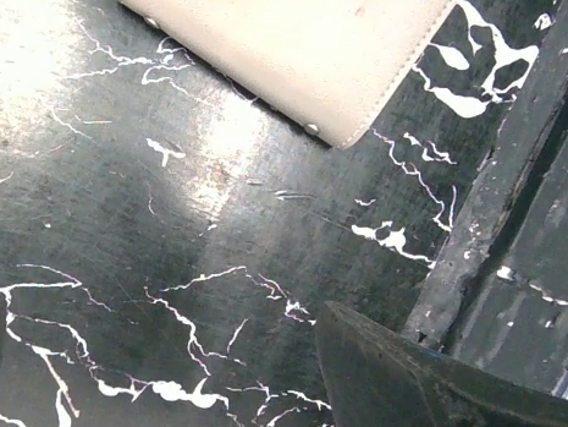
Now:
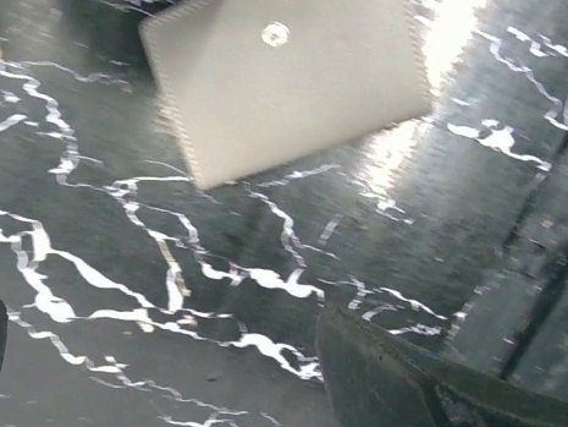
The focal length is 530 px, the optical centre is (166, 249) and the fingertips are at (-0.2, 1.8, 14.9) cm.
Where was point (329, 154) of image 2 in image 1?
[234, 255]
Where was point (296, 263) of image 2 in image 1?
[201, 372]
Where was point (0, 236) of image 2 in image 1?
out of view
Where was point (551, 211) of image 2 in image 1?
[432, 302]
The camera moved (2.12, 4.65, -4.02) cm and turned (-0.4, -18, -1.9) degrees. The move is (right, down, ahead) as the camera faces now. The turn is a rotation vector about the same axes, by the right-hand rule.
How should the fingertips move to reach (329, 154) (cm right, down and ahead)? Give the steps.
Same point in image 1: (234, 255)
Lens distortion: small
With the camera's turn undone = (234, 255) rotated by (0.4, 18, 1.9) degrees = (416, 257)
Parallax in y = 257 - 154 = 103 px
Pixels from centre = 257 - 249 = 8 px
Depth = (focal length × move down - pixels from centre × move ahead) / parallax = (530 × 4.65 - 8 × (-4.02)) / 103 = (2464.5 - (-32.16)) / 103 = 2496.66 / 103 = 24.2 cm
Right of the camera = (x - centre x) × depth / focal length = (329 - 166) × 24.2 / 530 = 7.4 cm
Down from the camera = (y - centre y) × depth / focal length = (154 - 249) × 24.2 / 530 = -4.3 cm
From the fingertips = (right, down, depth) - fingertips = (7.4, -4.3, 24.2) - (-0.2, 1.8, 14.9) = (7.6, -6.1, 9.3) cm
Would closing now pinch that exact spot? no
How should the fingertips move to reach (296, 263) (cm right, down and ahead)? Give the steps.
Same point in image 1: (201, 372)
Lens distortion: small
With the camera's turn undone = (201, 372) rotated by (0.4, 18, 1.9) degrees = (373, 381)
Parallax in y = 381 - 263 = 118 px
Pixels from centre = 381 - 249 = 132 px
Depth = (focal length × move down - pixels from centre × move ahead) / parallax = (530 × 4.65 - 132 × (-4.02)) / 118 = (2464.5 - (-530.64)) / 118 = 2995.14 / 118 = 25.4 cm
Right of the camera = (x - centre x) × depth / focal length = (296 - 166) × 25.4 / 530 = 6.2 cm
Down from the camera = (y - centre y) × depth / focal length = (263 - 249) × 25.4 / 530 = 0.7 cm
From the fingertips = (right, down, depth) - fingertips = (6.2, 0.7, 25.4) - (-0.2, 1.8, 14.9) = (6.4, -1.1, 10.5) cm
Would closing now pinch that exact spot? no
